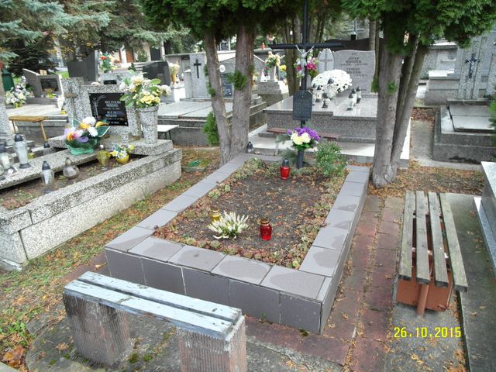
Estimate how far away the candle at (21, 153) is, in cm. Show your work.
Edges: (18, 133), (24, 168)
True size ~ 37.2 cm
Size in the image = sqrt((24 - 18)**2 + (168 - 133)**2) = 36 px
Focal length ~ 340 px
Depth = focal length * true size / size in the image = 340 * 37.2 / 36 = 351.3 cm
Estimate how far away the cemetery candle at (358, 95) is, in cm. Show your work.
Edges: (358, 87), (358, 103)
True size ~ 27.3 cm
Size in the image = 103 - 87 = 16 px
Depth = focal length * true size / size in the image = 340 * 27.3 / 16 = 580.1 cm
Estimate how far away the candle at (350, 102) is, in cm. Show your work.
Edges: (352, 92), (350, 110)
True size ~ 27.2 cm
Size in the image = sqrt((352 - 350)**2 + (110 - 92)**2) = 18 px
Depth = focal length * true size / size in the image = 340 * 27.2 / 18 = 513.8 cm
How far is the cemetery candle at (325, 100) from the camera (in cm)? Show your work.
Edges: (325, 92), (324, 108)
True size ~ 23.6 cm
Size in the image = sqrt((325 - 324)**2 + (108 - 92)**2) = 16 px
Depth = focal length * true size / size in the image = 340 * 23.6 / 16 = 501.5 cm
